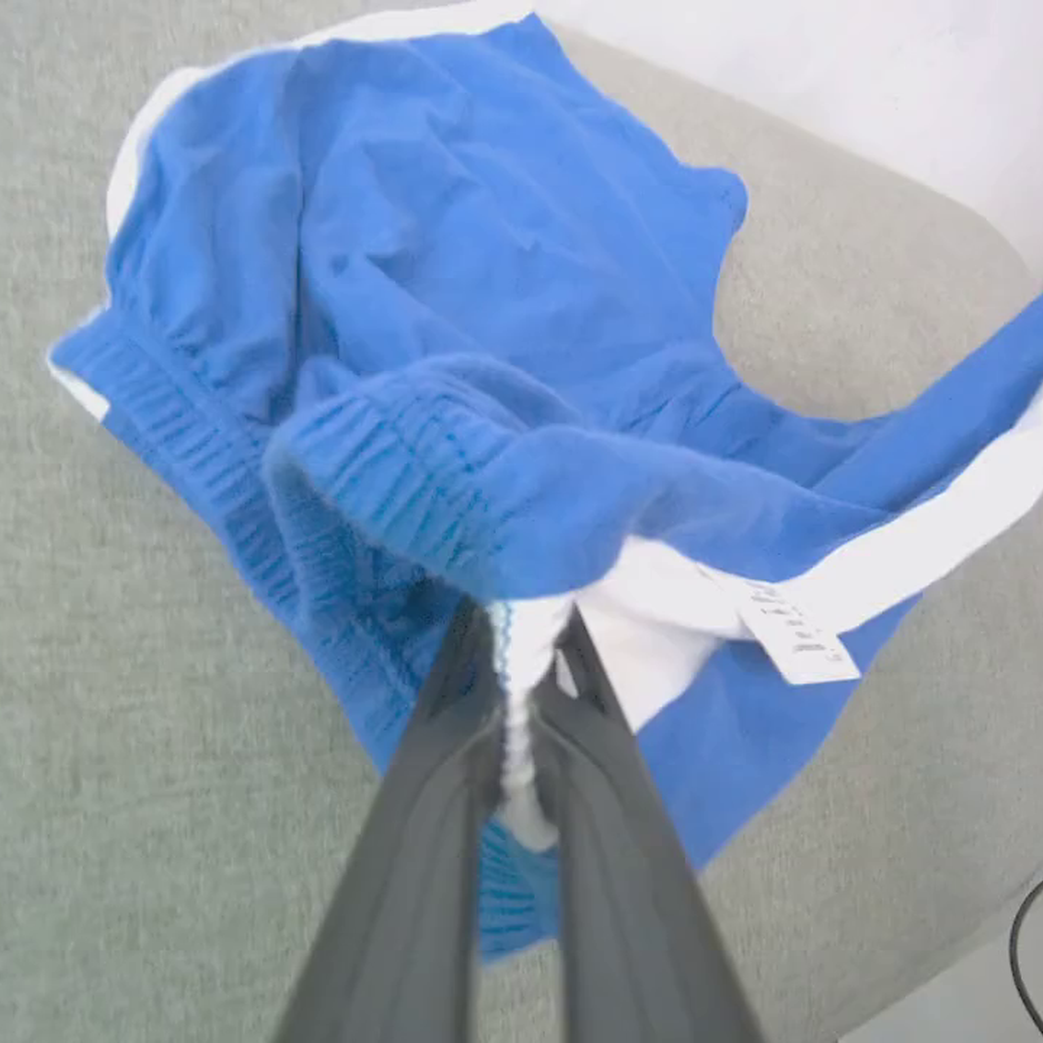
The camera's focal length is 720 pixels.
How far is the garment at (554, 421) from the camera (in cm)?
16.6
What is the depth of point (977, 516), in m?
0.17
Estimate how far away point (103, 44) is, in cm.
22.0
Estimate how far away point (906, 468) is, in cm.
20.0
